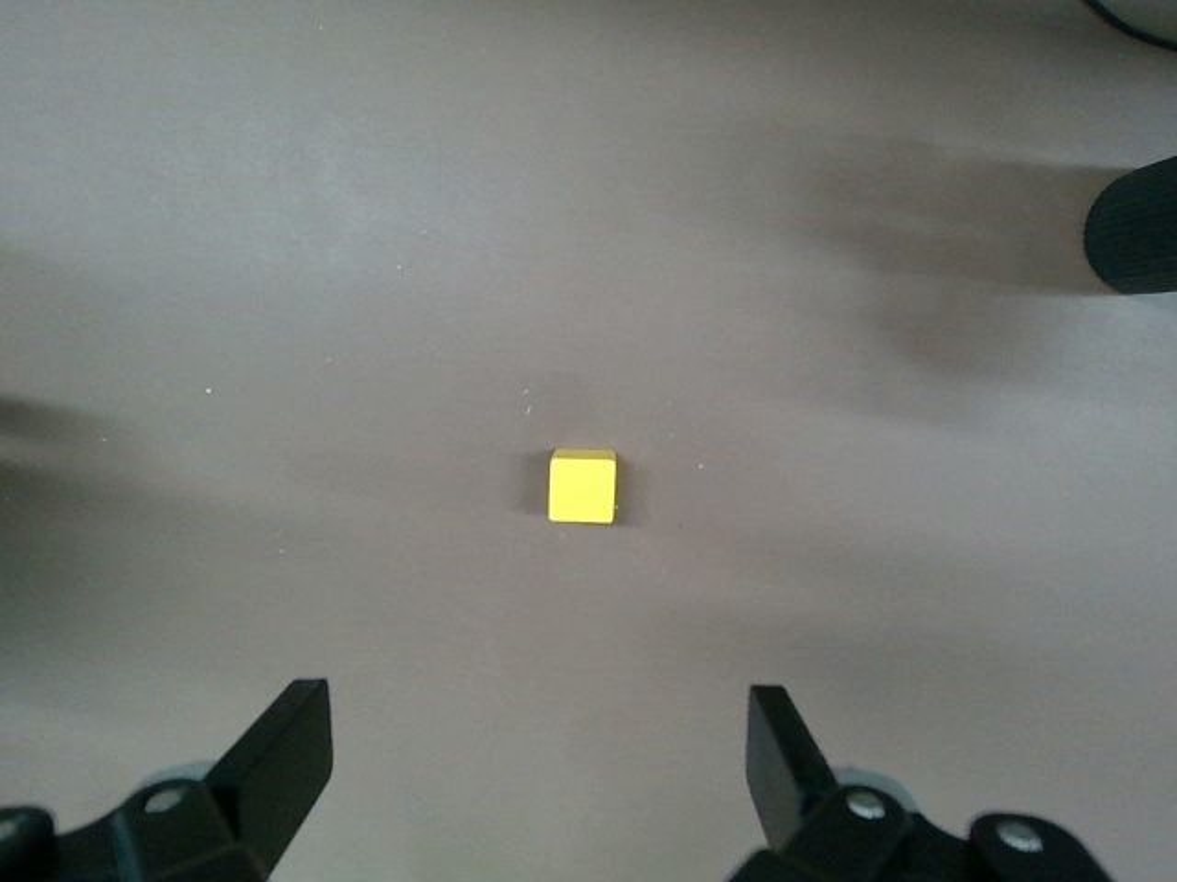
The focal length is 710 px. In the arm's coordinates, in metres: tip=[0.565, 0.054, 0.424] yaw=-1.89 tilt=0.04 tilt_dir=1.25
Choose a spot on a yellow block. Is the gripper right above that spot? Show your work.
Yellow block: at (582, 487)
Where the gripper would land: (592, 465)
Offset right in the picture ≈ -0.008 m
Offset up in the picture ≈ -0.016 m
Picture right, in the arm's axes = (cos(yaw), sin(yaw)) = (cos(-1.89), sin(-1.89)) = (-0.314, -0.949)
Picture up, in the arm's axes = (-sin(yaw), cos(yaw)) = (0.949, -0.314)
Move = offset right * picture right + offset up * picture up = -0.008 * (-0.314, -0.949) + (-0.016) * (0.949, -0.314) = (-0.013, 0.013) m
New position = tip + move = (0.565, 0.054) + (-0.013, 0.013) = (0.552, 0.067) m
Distance to move = sqrt((-0.013)^2 + 0.013^2) = 0.018 m
Lined up (within 0.02 m)? 0.018 < 0.02, so yes
